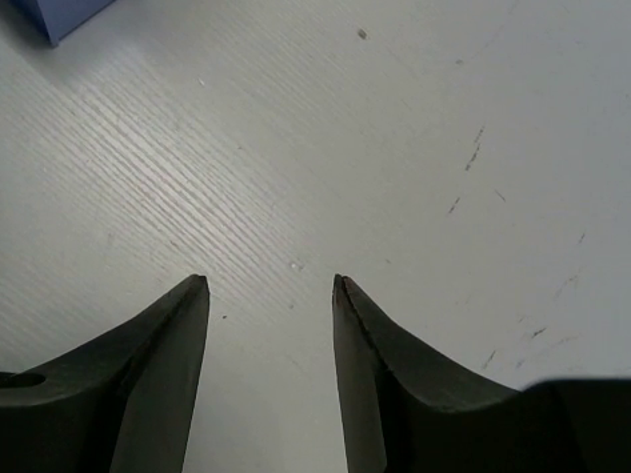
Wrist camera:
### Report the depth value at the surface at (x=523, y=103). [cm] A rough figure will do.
The surface at (x=523, y=103) sits about 38 cm away.

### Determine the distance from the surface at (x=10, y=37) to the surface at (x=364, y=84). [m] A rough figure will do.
I get 0.21 m.

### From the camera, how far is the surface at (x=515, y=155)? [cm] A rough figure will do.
Its depth is about 37 cm.

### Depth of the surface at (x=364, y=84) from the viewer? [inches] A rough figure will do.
13 in, roughly.

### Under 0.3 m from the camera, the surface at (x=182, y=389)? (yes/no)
Yes.

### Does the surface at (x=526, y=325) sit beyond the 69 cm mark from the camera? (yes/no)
No.

